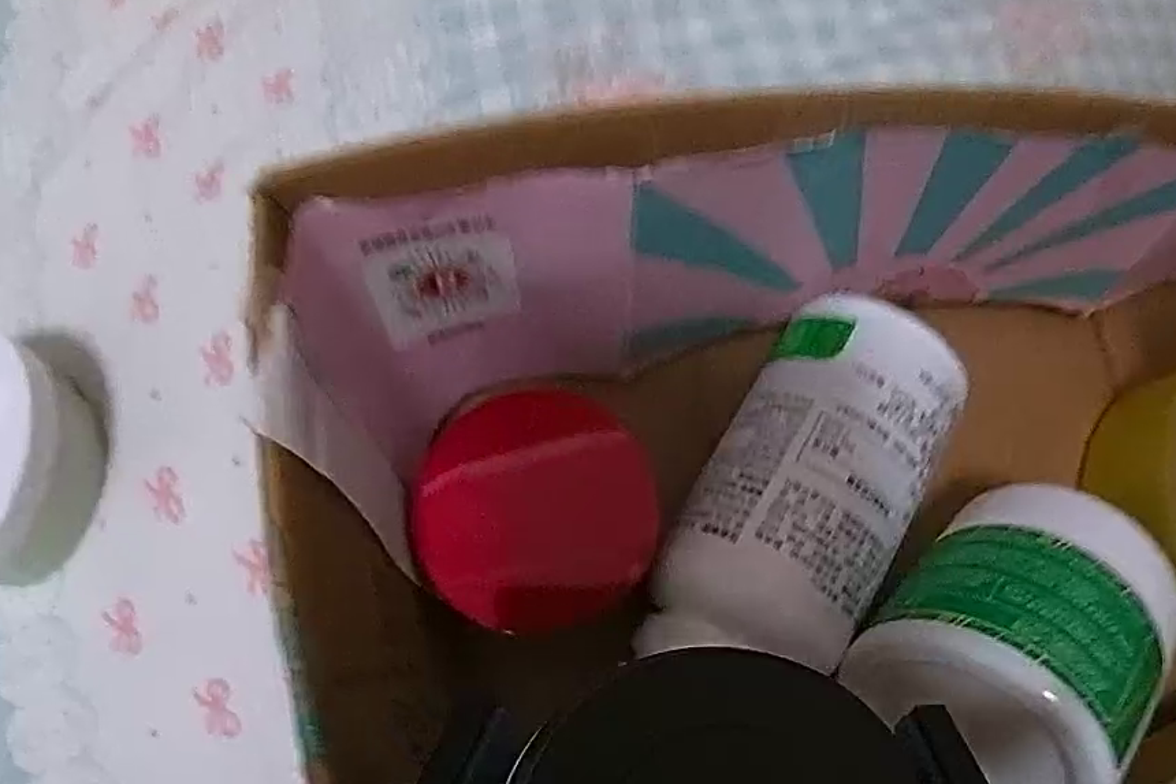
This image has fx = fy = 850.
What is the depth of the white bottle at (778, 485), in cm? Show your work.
Actual span ~ 4.4 cm
Opposite edges: (713, 454), (899, 543)
Span in pixels = sqrt((899 - 713)**2 + (543 - 454)**2) = 206 px
Distance = focal length * actual span / span in pixels = 850 * 4.4 / 206 = 18.2 cm
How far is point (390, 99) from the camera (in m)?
0.221
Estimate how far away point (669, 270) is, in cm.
17.2
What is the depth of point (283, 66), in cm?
21.8
